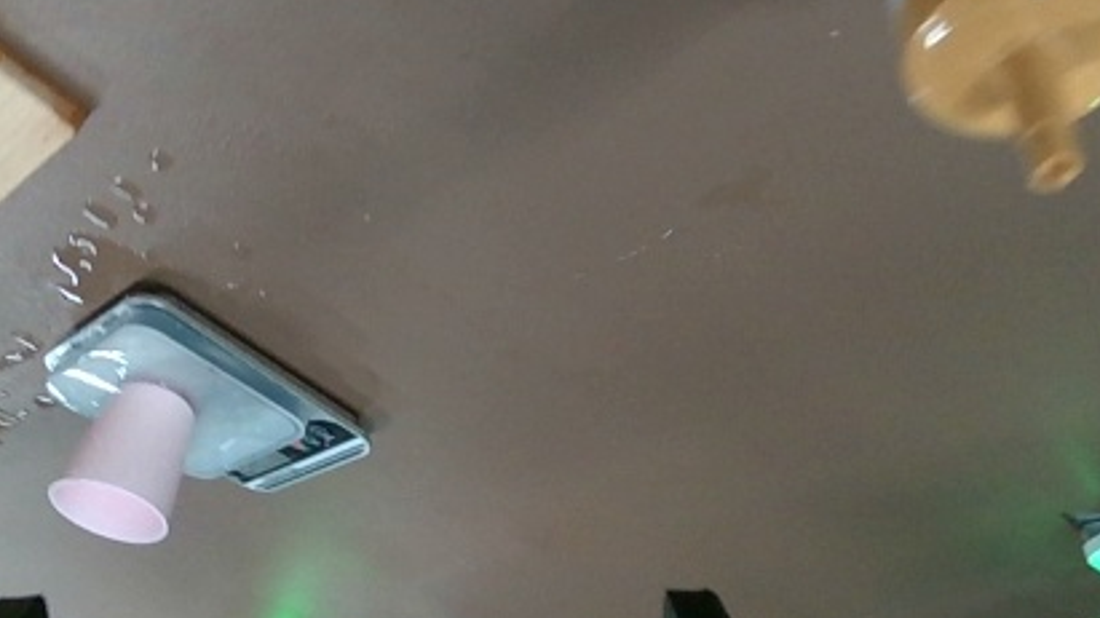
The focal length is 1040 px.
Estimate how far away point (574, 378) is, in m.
0.662
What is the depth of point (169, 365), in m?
0.670
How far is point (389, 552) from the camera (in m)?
0.910
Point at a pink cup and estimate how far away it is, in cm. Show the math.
Position in the image: (116, 490)
Edges: (101, 536), (140, 383)
Size in the image = √((140 − 101)² + (536 − 383)²) = 158 px
Actual size ≈ 9.8 cm
Depth = focal length × actual size ÷ size in the image = 1040 × 9.8 ÷ 158 = 64.5 cm
